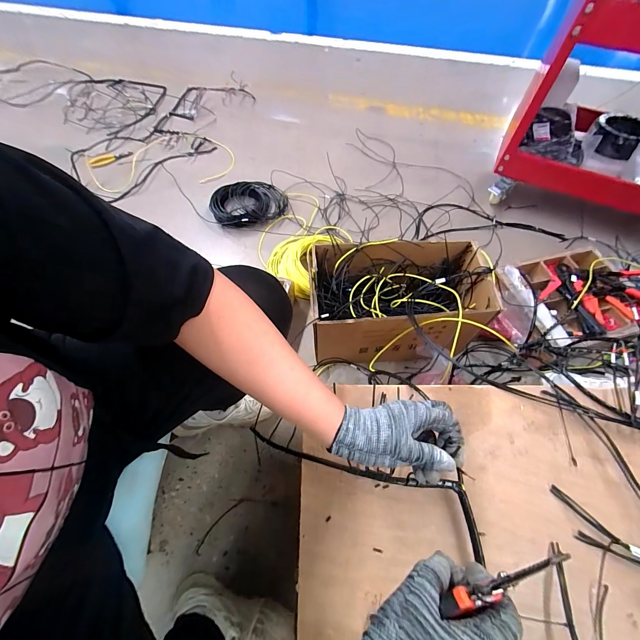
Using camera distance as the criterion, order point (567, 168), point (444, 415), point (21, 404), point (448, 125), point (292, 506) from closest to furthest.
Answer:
point (21, 404) < point (444, 415) < point (292, 506) < point (567, 168) < point (448, 125)

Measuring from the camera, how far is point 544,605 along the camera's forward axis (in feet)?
1.221

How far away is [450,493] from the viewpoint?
0.431 meters

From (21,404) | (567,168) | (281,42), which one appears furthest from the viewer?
(281,42)

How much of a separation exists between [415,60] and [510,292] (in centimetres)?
152.9

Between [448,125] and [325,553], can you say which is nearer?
[325,553]

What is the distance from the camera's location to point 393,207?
3.677 ft

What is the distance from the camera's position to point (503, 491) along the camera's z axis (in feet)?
1.421

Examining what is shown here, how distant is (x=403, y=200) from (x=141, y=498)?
1.113m

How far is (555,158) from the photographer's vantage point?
3.095 feet

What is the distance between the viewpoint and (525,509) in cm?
42.2

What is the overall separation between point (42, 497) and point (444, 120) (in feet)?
5.697

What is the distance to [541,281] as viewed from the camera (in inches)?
33.45

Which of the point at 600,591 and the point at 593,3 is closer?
the point at 600,591

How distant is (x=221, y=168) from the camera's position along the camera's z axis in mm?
1186

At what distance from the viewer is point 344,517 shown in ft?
1.364

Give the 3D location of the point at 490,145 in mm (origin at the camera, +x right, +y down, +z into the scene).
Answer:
(707, -724, 1276)

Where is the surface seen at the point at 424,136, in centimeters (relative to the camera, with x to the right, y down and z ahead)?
(47.5, -83.8, 139.9)

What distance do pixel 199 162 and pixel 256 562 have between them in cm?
130.7

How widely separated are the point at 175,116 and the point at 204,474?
1452mm

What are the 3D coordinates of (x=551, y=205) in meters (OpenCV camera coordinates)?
(0.883, -0.435, 1.170)

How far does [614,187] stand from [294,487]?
4.094 ft

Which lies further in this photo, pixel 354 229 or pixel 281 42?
pixel 281 42
